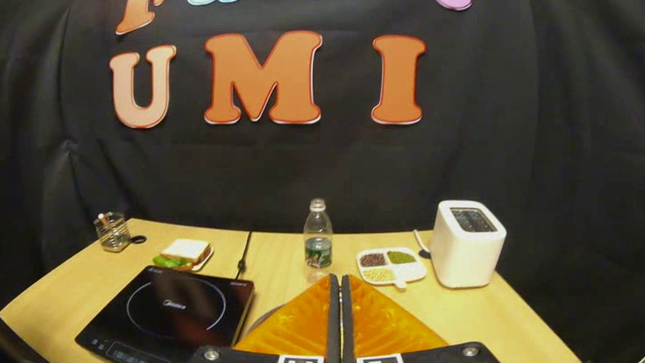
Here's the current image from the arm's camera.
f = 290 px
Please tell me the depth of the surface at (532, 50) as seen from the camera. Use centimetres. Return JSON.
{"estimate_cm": 67.4}

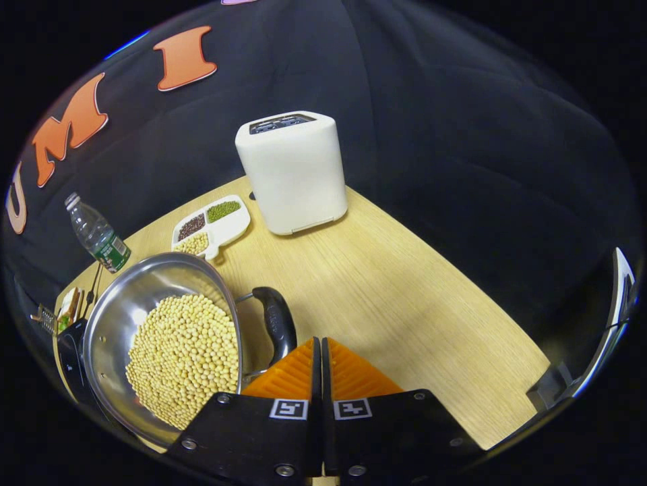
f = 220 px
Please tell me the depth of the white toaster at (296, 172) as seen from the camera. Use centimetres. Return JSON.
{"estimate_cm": 22.2}

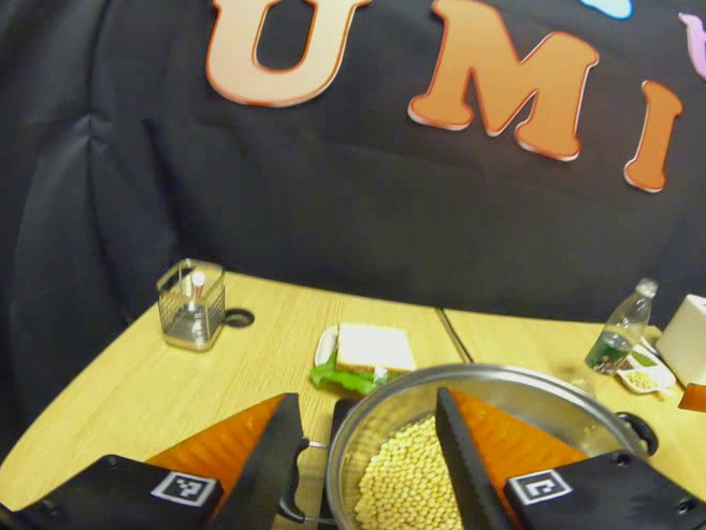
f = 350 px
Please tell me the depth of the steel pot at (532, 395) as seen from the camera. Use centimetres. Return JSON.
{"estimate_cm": 25.5}

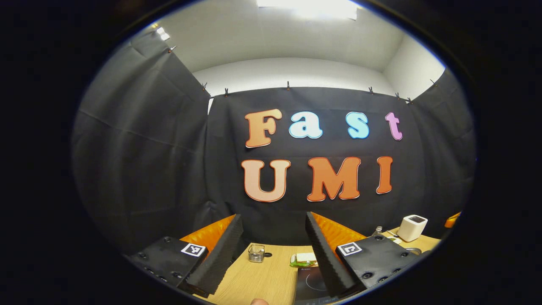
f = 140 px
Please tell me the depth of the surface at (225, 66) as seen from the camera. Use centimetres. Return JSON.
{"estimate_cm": 160.9}

